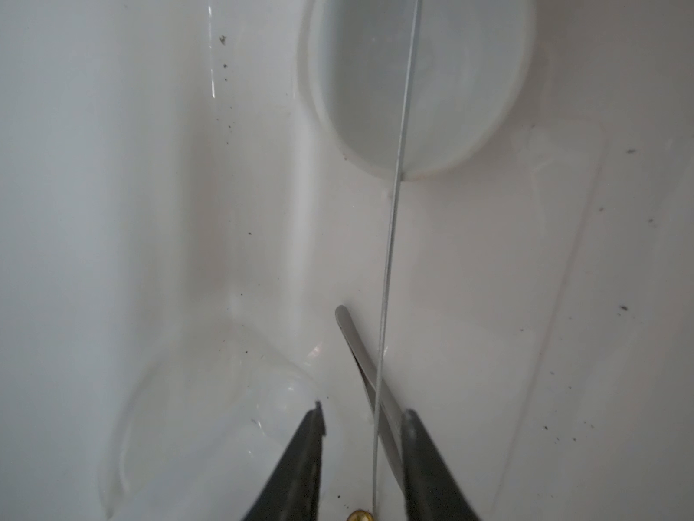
Input: Along the approach axis, how far is the small white round dish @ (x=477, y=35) ahead of the jaws, in millimetres?
Output: 51
Input: In the wrist view, how should the gripper be shifted to sit in line with the small white round dish, in millimetres? Count right and down as positive.
Output: (+38, -106)
